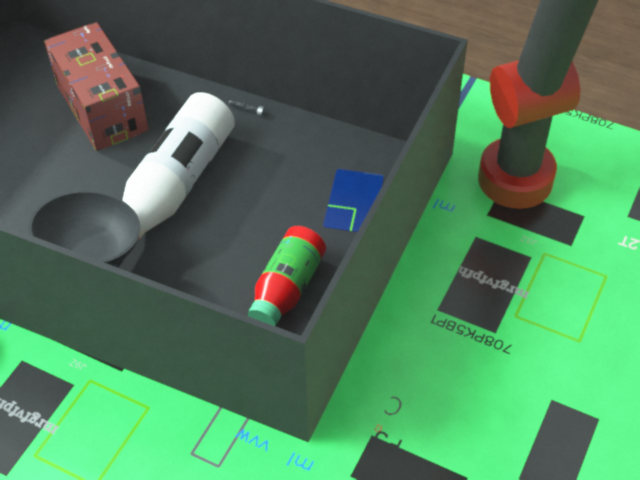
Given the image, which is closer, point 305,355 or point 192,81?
point 305,355

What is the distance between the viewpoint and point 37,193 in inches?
45.32

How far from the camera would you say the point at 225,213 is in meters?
1.130

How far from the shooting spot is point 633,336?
3.379 ft

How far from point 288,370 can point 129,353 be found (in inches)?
7.42

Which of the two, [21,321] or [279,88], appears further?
[279,88]

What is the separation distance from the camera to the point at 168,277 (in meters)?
1.077

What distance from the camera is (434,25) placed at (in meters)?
2.680

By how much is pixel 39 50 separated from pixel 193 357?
1.832ft

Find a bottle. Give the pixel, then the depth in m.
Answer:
[178,160], 1.104 m

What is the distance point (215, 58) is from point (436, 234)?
34.5 centimetres

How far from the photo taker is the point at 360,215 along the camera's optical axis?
1.126 meters

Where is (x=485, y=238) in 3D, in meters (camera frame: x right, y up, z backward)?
(0.178, 0.002, -1.109)

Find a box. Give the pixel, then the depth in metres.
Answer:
(97, 86), 1.152 metres

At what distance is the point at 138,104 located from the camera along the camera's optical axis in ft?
3.842

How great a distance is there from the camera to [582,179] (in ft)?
3.805

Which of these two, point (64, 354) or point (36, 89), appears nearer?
point (64, 354)

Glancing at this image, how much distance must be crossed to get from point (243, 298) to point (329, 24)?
1.013 ft

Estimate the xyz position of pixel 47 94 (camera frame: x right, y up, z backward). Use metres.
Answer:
(-0.329, 0.176, -1.249)
